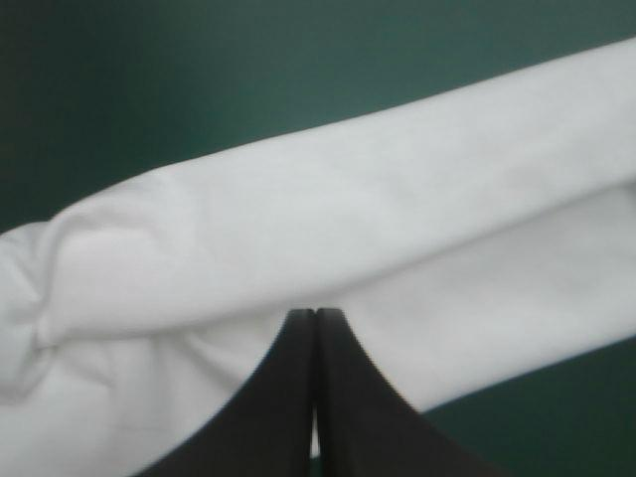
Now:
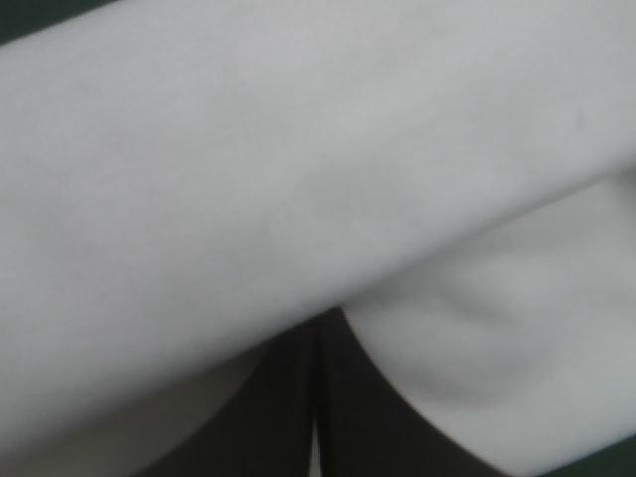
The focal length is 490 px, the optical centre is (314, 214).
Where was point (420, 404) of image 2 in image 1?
[544, 304]
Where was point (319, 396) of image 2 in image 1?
on the gripper
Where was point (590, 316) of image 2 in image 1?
[635, 268]
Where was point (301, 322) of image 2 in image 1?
on the gripper
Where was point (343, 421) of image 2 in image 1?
on the gripper
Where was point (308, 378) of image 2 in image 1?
on the gripper
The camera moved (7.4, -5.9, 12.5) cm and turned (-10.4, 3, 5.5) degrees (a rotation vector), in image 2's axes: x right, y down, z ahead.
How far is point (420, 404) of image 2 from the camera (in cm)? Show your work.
Same point in image 1: (544, 304)
Lens distortion: small
Corrected for the turn = (544, 304) rotated by (10.4, -3, -5.5) degrees = (514, 193)
Shift in y = 193 - 404 = -211 px
Pixels from centre = 193 - 214 = -21 px
Depth = (focal length · move down - pixels from centre · move ahead) / shift = (490 · (-5.9) - (-21) · 12.5) / (-211) = (-2891 - (-262.5)) / (-211) = -2628.5 / (-211) = 12.5 cm
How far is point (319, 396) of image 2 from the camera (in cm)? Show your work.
Same point in image 1: it moves with the camera, so can't triangulate
Depth ≈ 10.0 cm
